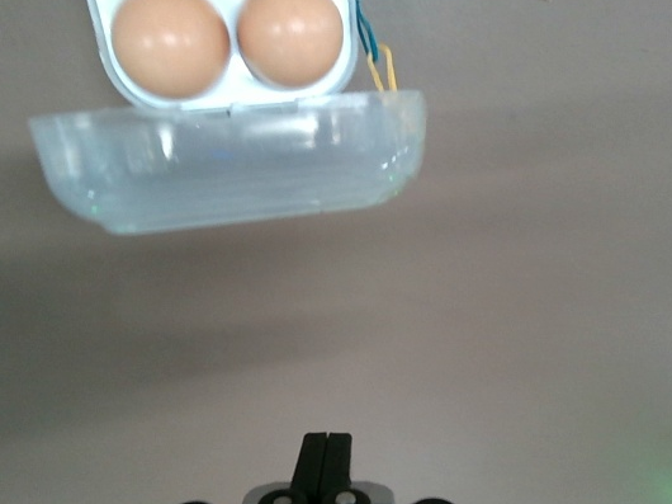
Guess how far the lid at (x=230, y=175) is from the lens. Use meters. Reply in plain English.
The z-distance from the camera to the lid at (x=230, y=175) is 0.125 m.

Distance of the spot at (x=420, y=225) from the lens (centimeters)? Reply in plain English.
The spot at (x=420, y=225) lies at roughly 28.5 cm from the camera.

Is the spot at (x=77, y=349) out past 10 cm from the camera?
Yes.

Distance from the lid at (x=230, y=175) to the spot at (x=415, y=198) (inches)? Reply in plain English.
The Euclidean distance from the spot at (x=415, y=198) to the lid at (x=230, y=175) measures 6.7 in.

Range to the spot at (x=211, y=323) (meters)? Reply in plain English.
The z-distance from the camera to the spot at (x=211, y=323) is 0.283 m.

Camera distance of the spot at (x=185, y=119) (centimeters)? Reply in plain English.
The distance between the lens and the spot at (x=185, y=119) is 11.8 cm.

